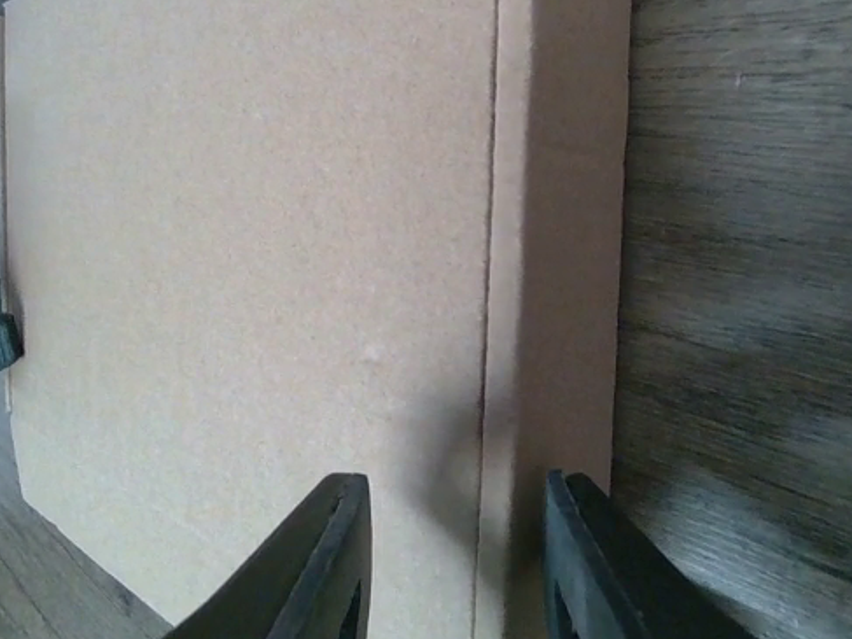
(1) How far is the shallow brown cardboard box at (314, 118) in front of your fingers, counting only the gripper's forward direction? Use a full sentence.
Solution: The approach depth from the fingertips to the shallow brown cardboard box at (314, 118) is about 4.9 centimetres.
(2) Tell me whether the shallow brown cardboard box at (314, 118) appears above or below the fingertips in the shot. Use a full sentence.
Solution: In the shot, the shallow brown cardboard box at (314, 118) is above the fingertips.
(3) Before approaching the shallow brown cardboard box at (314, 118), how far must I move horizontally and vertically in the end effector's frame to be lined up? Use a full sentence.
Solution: Aligning the claw with the shallow brown cardboard box at (314, 118) in the end effector's frame takes 2.5 centimetres to the left and 4.4 centimetres up.
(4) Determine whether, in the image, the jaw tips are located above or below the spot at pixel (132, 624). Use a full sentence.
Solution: In the image, the jaw tips are above the spot at pixel (132, 624).
